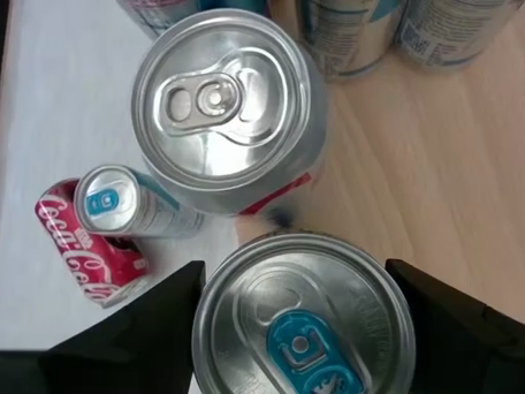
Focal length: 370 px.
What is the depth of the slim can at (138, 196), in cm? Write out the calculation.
Physical size ≈ 4.6 cm
Edges: (137, 236), (140, 173)
Size in pixels = √((140 − 137)² + (236 − 173)²) = 63 px
Depth = focal length × physical size ÷ size in pixels = 370 × 4.6 ÷ 63 = 27.0 cm
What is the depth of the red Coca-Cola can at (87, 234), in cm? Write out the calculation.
Physical size ≈ 12.3 cm
Edges: (54, 185), (127, 294)
Size in pixels = √((127 − 54)² + (294 − 185)²) = 131 px
Depth = focal length × physical size ÷ size in pixels = 370 × 12.3 ÷ 131 = 34.7 cm
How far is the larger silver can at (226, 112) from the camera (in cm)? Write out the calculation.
Physical size ≈ 5.9 cm
Edges: (132, 112), (327, 112)
Size in pixels = 327 − 132 = 195 px
Depth = focal length × physical size ÷ size in pixels = 370 × 5.9 ÷ 195 = 11.2 cm
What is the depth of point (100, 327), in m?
0.067
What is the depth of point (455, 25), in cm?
16.8
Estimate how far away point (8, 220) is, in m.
0.429
